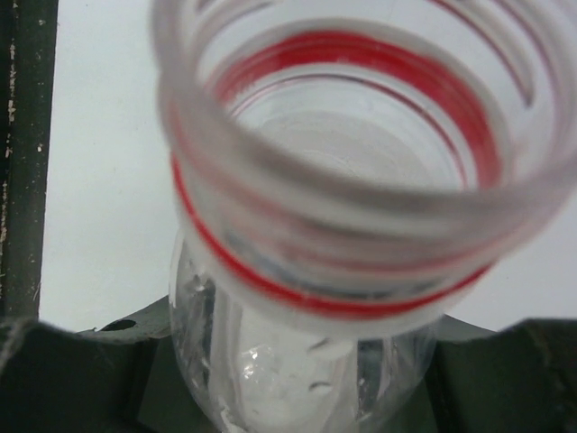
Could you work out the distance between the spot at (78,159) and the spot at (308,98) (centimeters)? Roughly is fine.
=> 19 centimeters
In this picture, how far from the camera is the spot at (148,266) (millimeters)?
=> 279 millimeters
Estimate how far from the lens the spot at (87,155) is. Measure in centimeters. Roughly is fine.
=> 26 centimeters
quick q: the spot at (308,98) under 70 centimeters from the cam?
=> Yes
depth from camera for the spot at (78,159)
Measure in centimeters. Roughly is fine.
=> 26 centimeters
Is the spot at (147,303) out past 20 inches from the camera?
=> No
